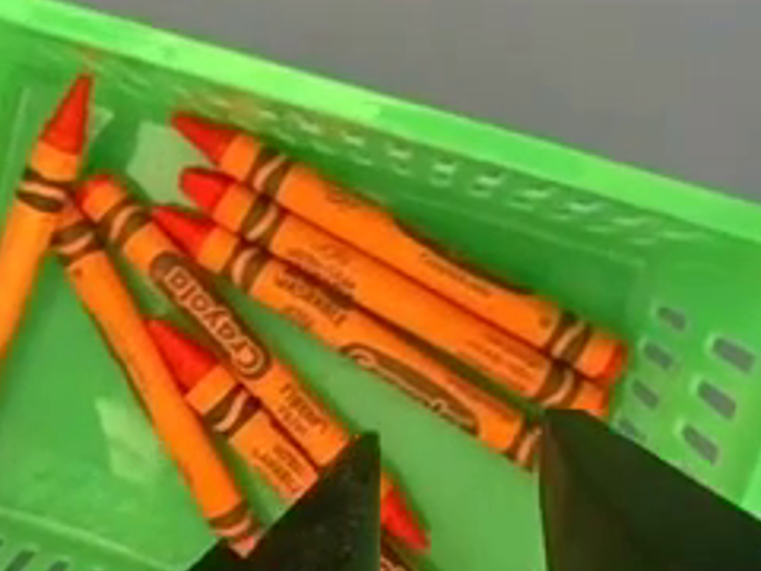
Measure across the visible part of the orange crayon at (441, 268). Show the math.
True span ≈ 9.1 cm
Edge pixels: (176, 121), (620, 367)
Span in pixels = √((620 - 176)² + (367 - 121)²) = 508 px
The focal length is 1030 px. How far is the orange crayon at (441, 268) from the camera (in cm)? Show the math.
Distance = focal length × true span / span in pixels = 1030 × 9.1 / 508 = 18.5 cm
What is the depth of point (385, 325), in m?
0.187
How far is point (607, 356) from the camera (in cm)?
18.2
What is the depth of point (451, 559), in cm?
19.8
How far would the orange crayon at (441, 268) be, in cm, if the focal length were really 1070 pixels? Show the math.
Distance = focal length × true span / span in pixels = 1070 × 9.1 / 508 = 19.2 cm
